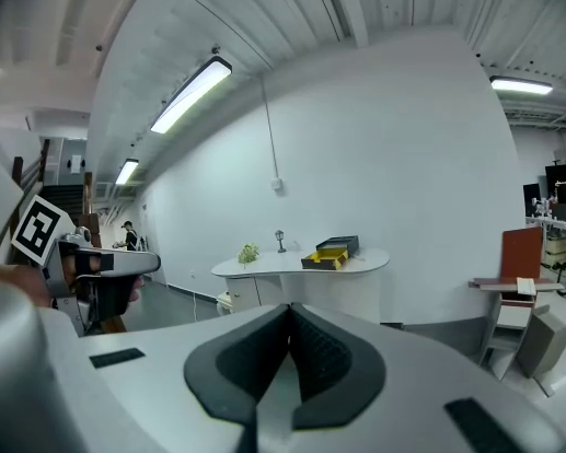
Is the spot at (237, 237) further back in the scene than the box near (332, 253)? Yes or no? Yes.
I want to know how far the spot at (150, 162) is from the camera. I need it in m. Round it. 2.89 m.
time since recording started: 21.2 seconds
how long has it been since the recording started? It's been 21.2 seconds since the recording started.
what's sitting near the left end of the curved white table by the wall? a small green plant
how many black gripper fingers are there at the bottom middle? There are two black gripper fingers.
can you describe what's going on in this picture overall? It's a wide-angle view of a white-walled indoor space with long ceiling lights, seen from a gripper with black fingers. A curved white table by the wall holds a green plant, a small dark object on a stand and a black and yellow box. Another handheld device with a black and white square marker is on the left, and a person in dark clothes stands in the background.
